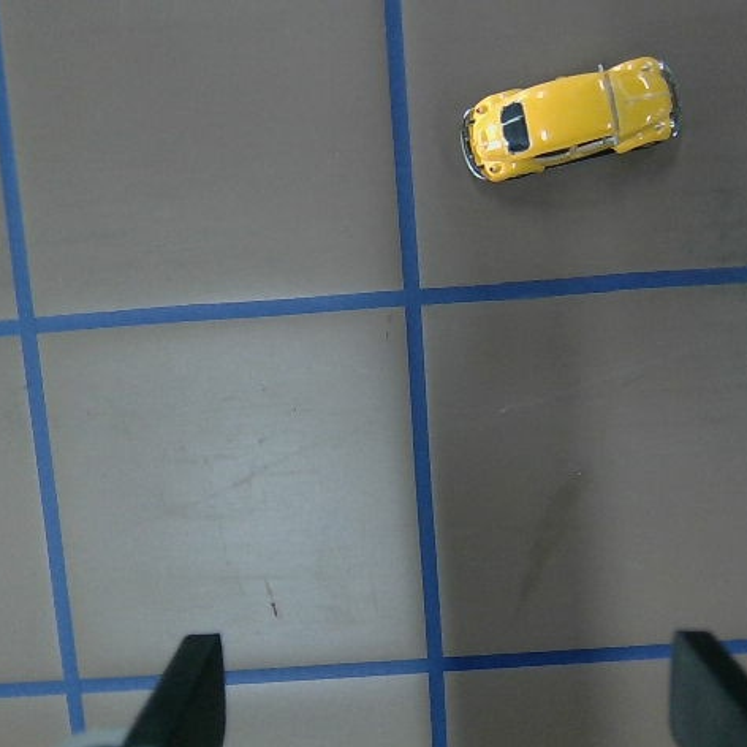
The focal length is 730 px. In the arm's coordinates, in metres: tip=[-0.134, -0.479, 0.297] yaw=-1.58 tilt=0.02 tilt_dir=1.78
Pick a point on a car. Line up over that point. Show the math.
Car: at (621, 109)
Where the gripper would land: (423, 420)
Error right in the image ≈ 0.108 m
Error up in the image ≈ 0.180 m
Image right, in the arm's axes = (cos(yaw), sin(yaw)) = (cos(-1.58), sin(-1.58)) = (-0.009, -1.000)
Image up, in the arm's axes = (-sin(yaw), cos(yaw)) = (1.000, -0.009)
Move = error right · image right + error up · image up = 0.108 · (-0.009, -1.000) + 0.180 · (1.000, -0.009) = (0.179, -0.110) m
Target = tip + move = (-0.134, -0.479) + (0.179, -0.110) = (0.045, -0.589) m
Distance to move = √(0.179² + (-0.110)²) = 0.210 m
Lined up to begin with (within 0.02 m)? 0.210 ≥ 0.02, so no
